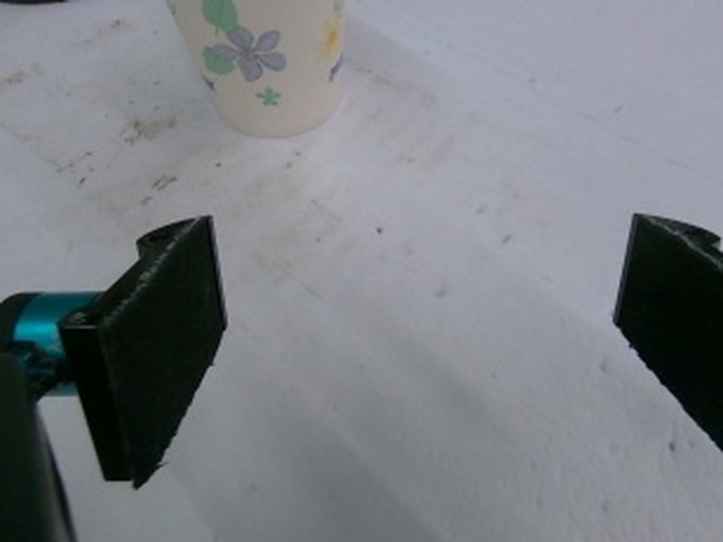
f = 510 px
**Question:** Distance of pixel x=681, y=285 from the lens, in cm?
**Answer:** About 8.6 cm

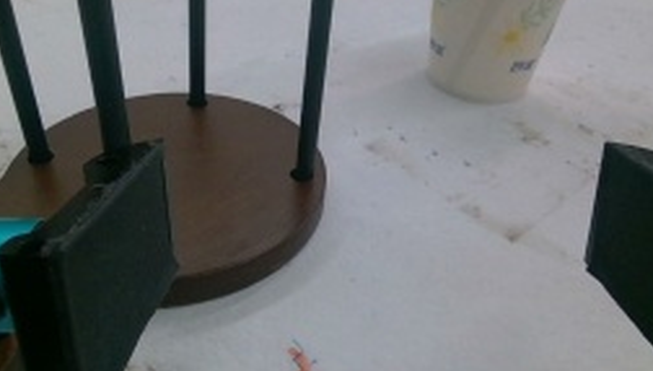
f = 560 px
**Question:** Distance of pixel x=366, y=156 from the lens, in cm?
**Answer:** About 23.0 cm

